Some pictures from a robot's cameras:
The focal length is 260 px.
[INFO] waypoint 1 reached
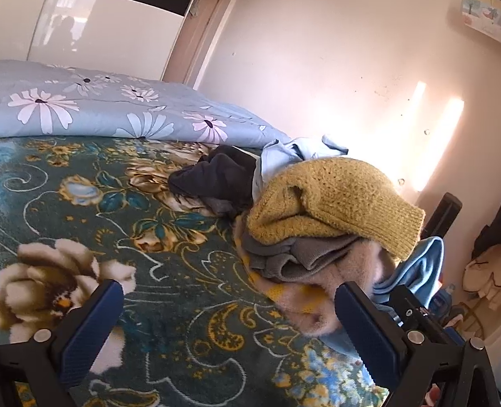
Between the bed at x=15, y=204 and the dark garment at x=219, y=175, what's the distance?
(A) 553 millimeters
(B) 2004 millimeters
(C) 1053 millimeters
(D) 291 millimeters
D
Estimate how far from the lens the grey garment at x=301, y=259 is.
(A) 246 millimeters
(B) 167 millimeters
A
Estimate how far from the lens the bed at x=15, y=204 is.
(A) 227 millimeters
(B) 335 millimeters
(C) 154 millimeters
A
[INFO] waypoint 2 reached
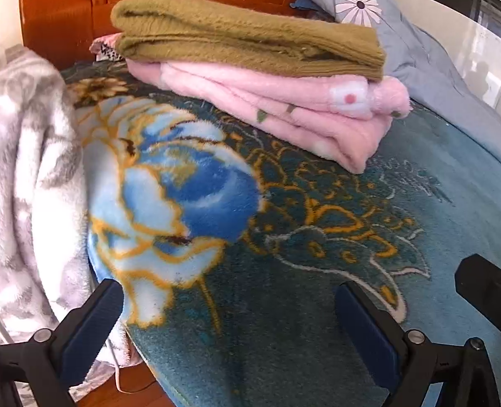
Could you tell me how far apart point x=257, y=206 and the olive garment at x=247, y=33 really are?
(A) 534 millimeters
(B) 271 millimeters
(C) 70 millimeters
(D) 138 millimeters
D
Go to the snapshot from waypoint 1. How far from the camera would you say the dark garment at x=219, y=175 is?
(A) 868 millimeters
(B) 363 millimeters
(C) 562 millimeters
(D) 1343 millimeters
B
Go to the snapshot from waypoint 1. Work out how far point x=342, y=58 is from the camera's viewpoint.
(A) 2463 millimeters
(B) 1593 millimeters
B
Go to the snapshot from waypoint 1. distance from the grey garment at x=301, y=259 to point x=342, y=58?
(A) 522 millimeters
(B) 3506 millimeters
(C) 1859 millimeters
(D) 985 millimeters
C
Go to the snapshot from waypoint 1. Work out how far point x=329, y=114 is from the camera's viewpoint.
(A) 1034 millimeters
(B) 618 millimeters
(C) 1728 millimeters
C
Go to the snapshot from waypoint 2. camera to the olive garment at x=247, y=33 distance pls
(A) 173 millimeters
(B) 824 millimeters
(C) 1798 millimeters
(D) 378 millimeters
A
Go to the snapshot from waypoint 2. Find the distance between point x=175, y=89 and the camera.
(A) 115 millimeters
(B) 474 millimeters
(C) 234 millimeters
C
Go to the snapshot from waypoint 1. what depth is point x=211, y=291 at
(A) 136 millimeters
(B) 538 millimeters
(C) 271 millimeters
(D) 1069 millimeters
C
